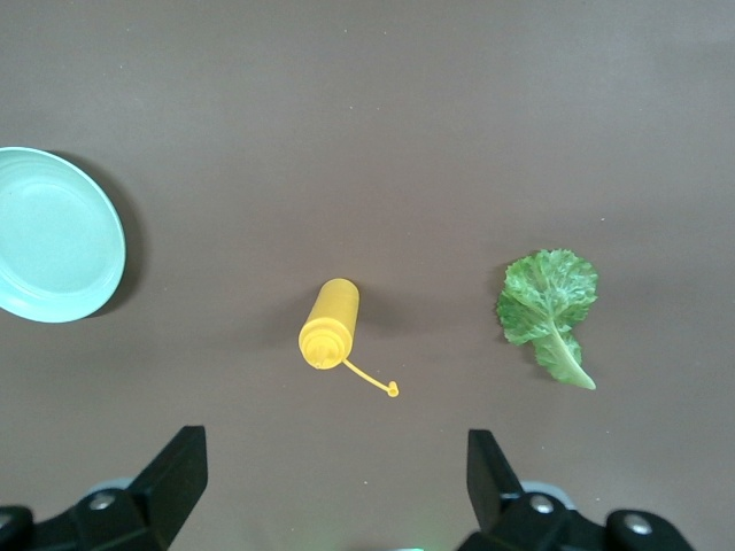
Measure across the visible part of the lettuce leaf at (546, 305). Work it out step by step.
Actual span ≈ 13.9 cm
Edges: (545, 368), (548, 251)
Apparent span = √((548 − 545)² + (368 − 251)²) = 117 px
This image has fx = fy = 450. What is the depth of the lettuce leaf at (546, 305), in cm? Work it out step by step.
Depth = focal length × actual span / apparent span = 450 × 13.9 / 117 = 53.5 cm
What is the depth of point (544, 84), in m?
0.458
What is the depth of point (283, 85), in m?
0.464
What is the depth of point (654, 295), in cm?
52.0
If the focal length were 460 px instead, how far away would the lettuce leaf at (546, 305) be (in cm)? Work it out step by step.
Depth = focal length × actual span / apparent span = 460 × 13.9 / 117 = 54.6 cm
